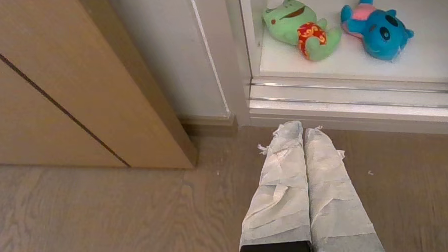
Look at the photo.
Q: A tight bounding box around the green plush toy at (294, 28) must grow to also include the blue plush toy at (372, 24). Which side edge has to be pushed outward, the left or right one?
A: right
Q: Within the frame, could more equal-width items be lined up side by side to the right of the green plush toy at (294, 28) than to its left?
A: no
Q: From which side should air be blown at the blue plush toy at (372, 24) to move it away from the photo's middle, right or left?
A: left
